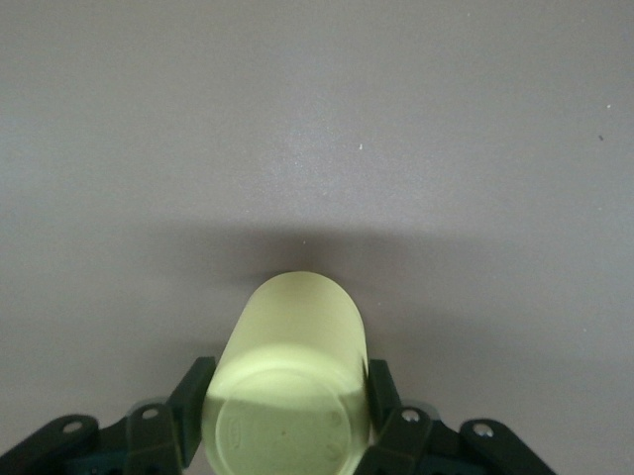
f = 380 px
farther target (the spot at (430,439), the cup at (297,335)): The cup at (297,335)
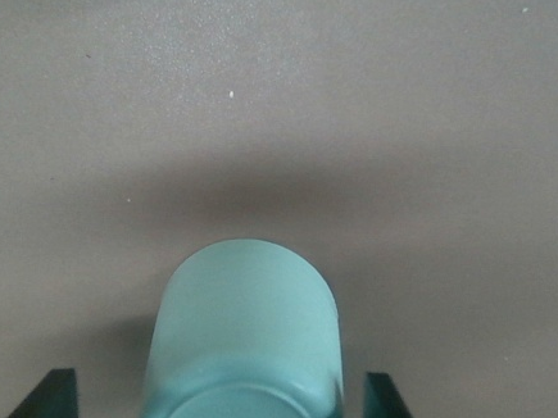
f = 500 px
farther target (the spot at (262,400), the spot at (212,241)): The spot at (212,241)
